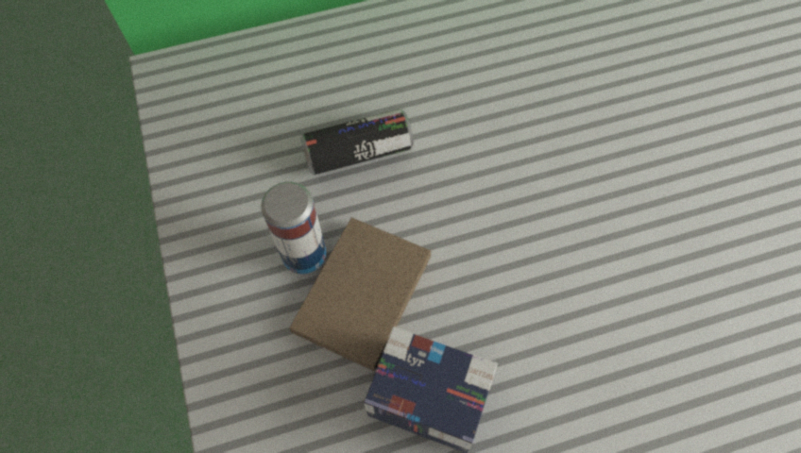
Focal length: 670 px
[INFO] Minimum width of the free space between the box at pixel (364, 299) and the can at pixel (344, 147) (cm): 7.0
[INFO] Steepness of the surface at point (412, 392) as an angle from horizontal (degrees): 0
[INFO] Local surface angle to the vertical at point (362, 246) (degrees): 90
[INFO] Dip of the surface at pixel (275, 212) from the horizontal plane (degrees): 1
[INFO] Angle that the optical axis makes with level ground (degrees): 64
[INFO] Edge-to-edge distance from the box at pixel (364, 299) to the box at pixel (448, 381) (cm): 0.7
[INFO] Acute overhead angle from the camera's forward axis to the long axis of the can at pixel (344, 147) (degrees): 74
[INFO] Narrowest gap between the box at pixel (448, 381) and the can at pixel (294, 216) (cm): 12.9
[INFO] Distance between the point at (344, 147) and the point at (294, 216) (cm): 16.7
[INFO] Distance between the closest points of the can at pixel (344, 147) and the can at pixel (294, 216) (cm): 7.3
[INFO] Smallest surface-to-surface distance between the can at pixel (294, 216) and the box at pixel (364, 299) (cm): 0.7
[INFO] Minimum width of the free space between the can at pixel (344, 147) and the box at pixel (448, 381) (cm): 23.1
